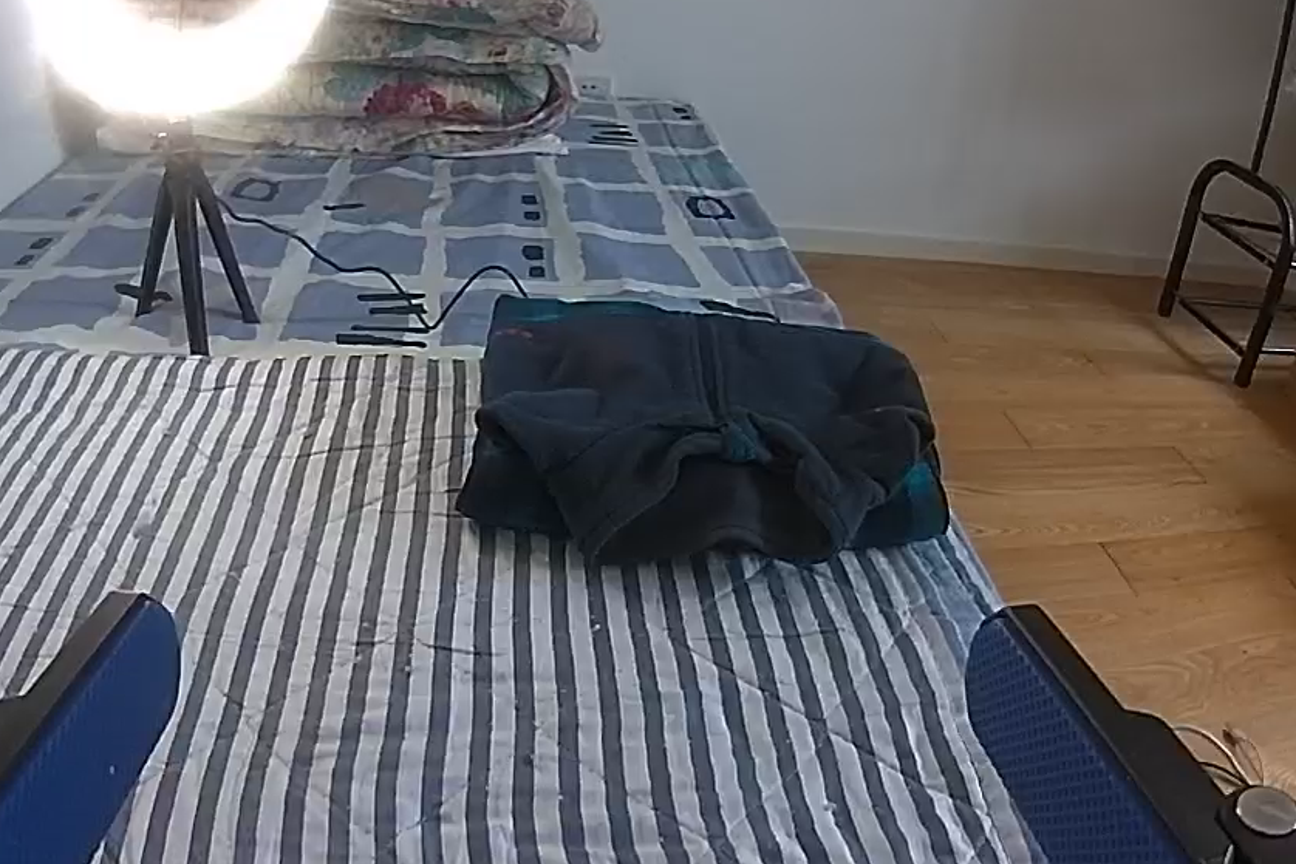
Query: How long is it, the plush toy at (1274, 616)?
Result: no plush toy in this image
